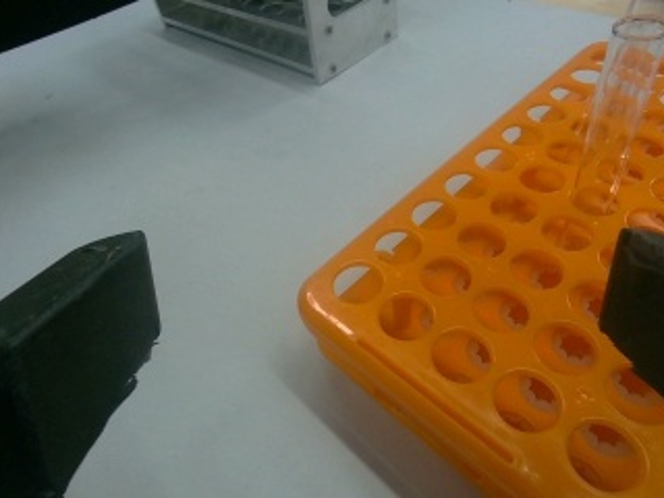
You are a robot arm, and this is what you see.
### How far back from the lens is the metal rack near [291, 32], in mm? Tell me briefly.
From where the picture was taken, the metal rack near [291, 32] is about 356 mm away.

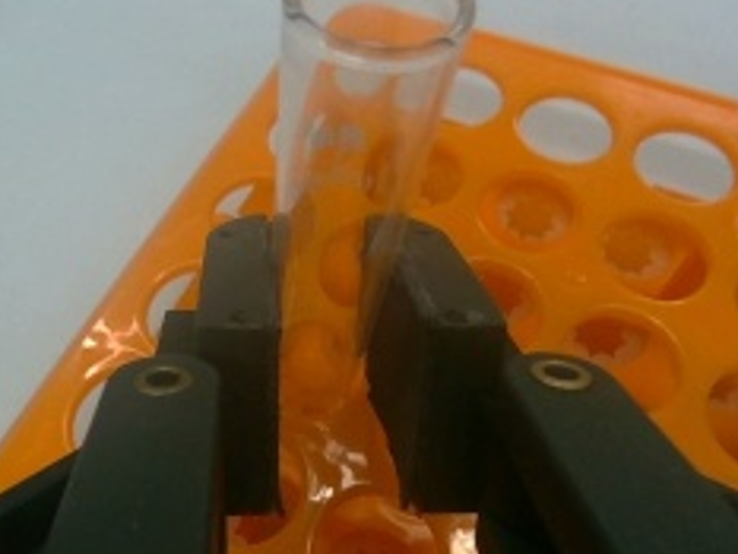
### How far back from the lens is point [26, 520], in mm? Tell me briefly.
From where the picture was taken, point [26, 520] is about 63 mm away.

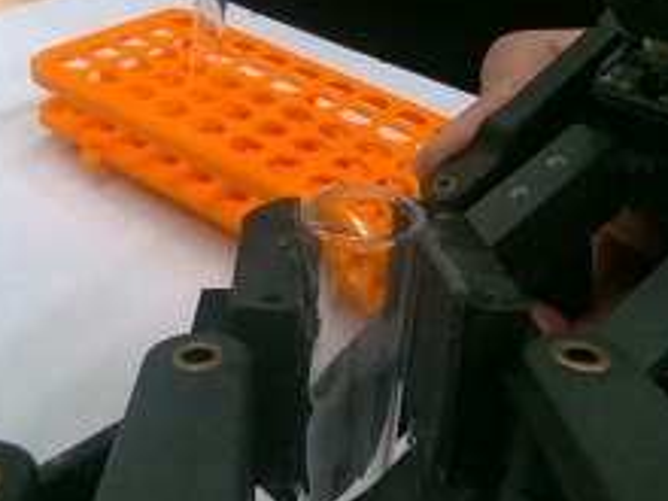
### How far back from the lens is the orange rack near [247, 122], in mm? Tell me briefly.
From where the picture was taken, the orange rack near [247, 122] is about 318 mm away.

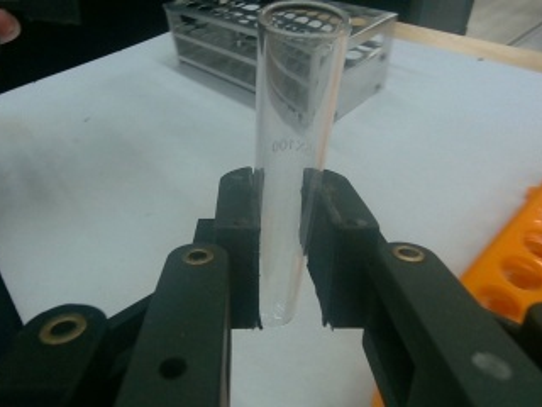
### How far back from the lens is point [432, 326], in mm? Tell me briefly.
From where the picture was taken, point [432, 326] is about 56 mm away.

